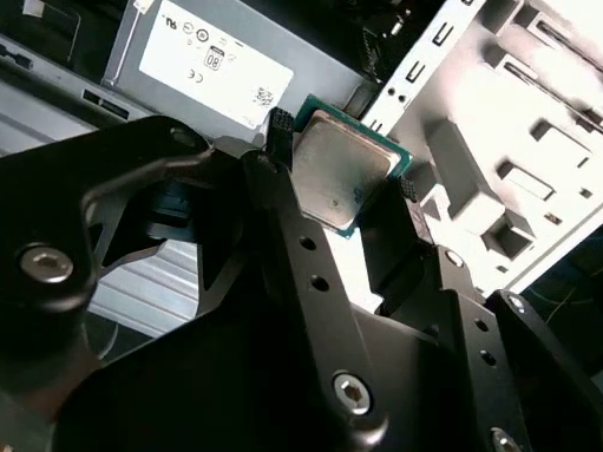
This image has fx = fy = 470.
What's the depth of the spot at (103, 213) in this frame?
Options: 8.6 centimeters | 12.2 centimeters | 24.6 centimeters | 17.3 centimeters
8.6 centimeters
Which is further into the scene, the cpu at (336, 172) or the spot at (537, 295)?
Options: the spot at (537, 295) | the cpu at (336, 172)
the spot at (537, 295)
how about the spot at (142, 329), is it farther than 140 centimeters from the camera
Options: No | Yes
No
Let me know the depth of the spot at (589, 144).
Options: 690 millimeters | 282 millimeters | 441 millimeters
441 millimeters
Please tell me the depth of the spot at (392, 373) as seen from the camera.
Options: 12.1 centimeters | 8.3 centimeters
8.3 centimeters
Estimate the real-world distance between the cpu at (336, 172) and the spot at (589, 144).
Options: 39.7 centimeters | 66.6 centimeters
39.7 centimeters
